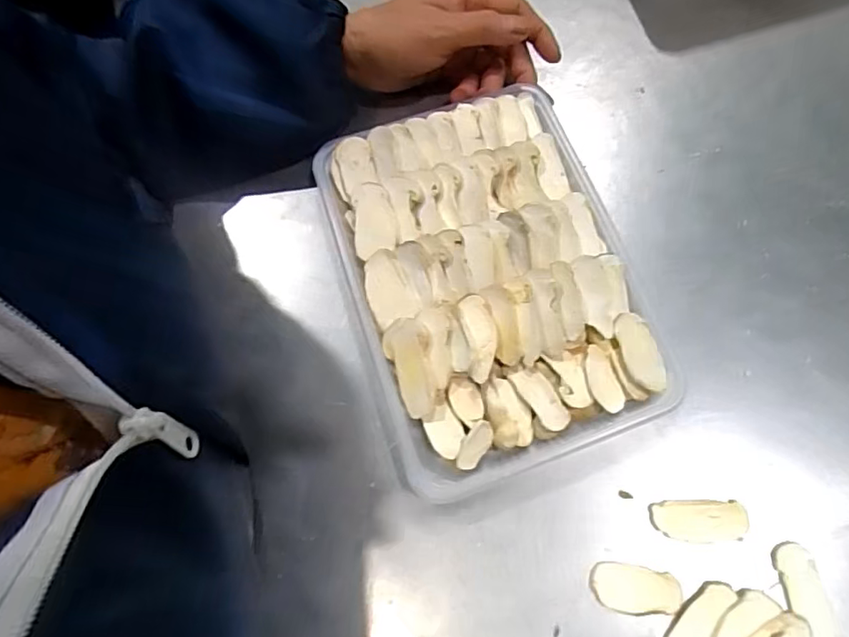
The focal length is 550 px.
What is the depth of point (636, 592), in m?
0.29
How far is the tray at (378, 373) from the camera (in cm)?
33.2
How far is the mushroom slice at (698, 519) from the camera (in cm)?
30.0
